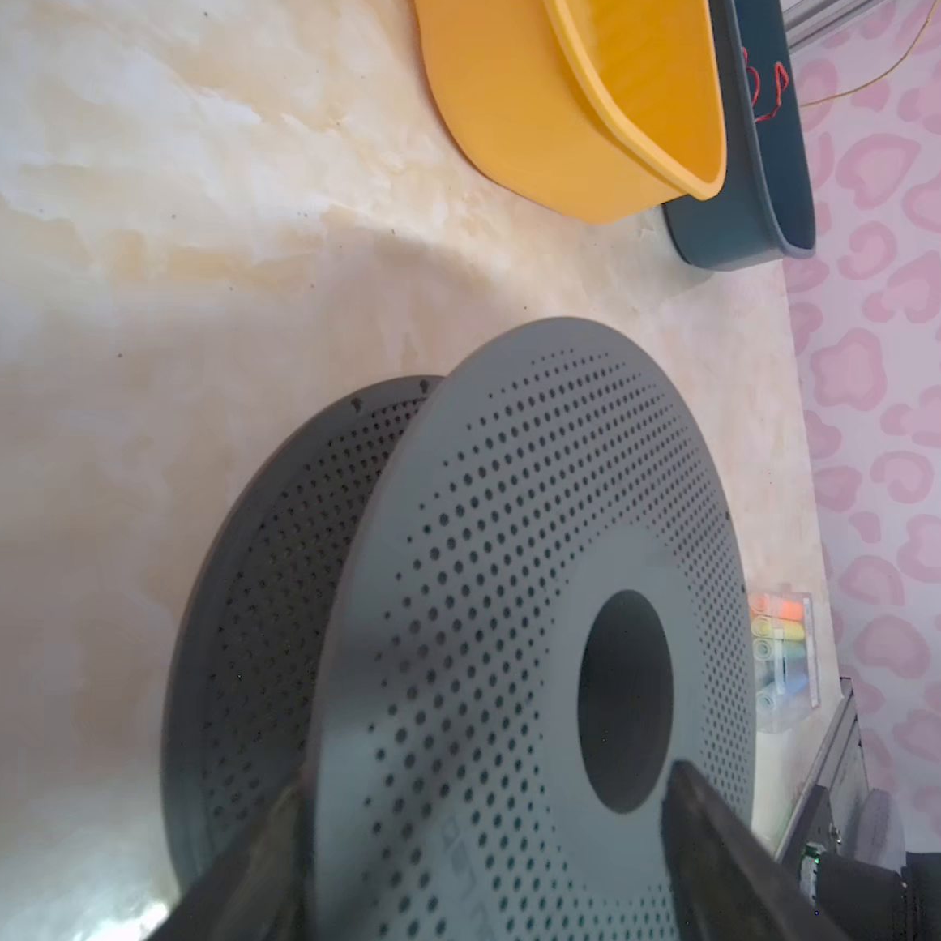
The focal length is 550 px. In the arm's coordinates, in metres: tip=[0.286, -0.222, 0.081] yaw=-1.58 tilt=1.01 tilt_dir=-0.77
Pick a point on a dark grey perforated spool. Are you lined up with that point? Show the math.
Dark grey perforated spool: pixel (254, 628)
Going straight down, the gripper lands at: (454, 786)
Error right in the image ≈ -0.008 m
Error up in the image ≈ 0.025 m
Image right, in the arm's axes = (cos(yaw), sin(yaw)) = (cos(-1.58), sin(-1.58)) = (-0.009, -1.000)
Image up, in the arm's axes = (-sin(yaw), cos(yaw)) = (1.000, -0.009)
Move = error right × image right + error up × image up = -0.008 × (-0.009, -1.000) + 0.025 × (1.000, -0.009) = (0.025, 0.008) m
Goal = tip + move = (0.286, -0.222) + (0.025, 0.008) = (0.311, -0.214) m
Length of the move = √(0.025² + 0.008²) = 0.026 m
Lined up (within 0.02 m)? 0.026 ≥ 0.02, so no
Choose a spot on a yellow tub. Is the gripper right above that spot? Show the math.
Yellow tub: pixel (572, 84)
Going straight down, the gripper lands at: (454, 786)
Error right in the image ≈ 0.054 m
Error up in the image ≈ 0.185 m
Image right, in the arm's axes = (cos(yaw), sin(yaw)) = (cos(-1.58), sin(-1.58)) = (-0.009, -1.000)
Image up, in the arm's axes = (-sin(yaw), cos(yaw)) = (1.000, -0.009)
Move = error right × image right + error up × image up = 0.054 × (-0.009, -1.000) + 0.185 × (1.000, -0.009) = (0.185, -0.056) m
Goal = tip + move = (0.286, -0.222) + (0.185, -0.056) = (0.471, -0.278) m
Length of the move = √(0.185² + (-0.056)²) = 0.193 m
Lined up (within 0.02 m)? 0.193 ≥ 0.02, so no
